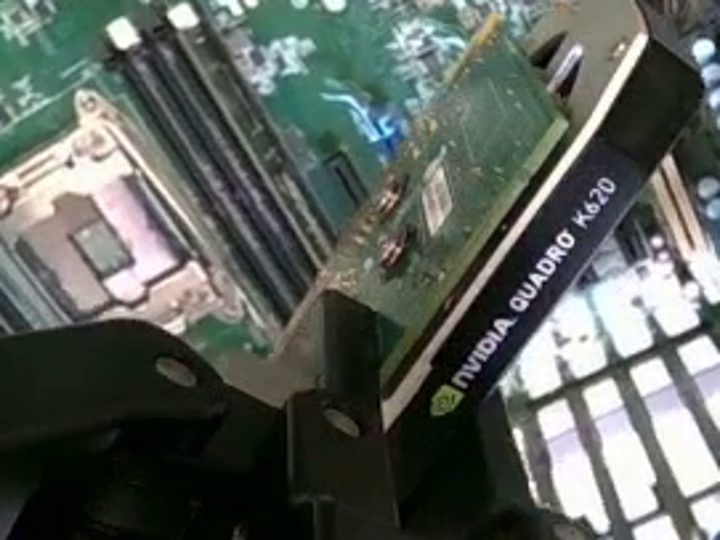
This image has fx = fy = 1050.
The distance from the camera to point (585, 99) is 12.8 cm.
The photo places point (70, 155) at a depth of 38.8 cm.
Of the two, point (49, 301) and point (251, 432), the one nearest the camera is point (251, 432).
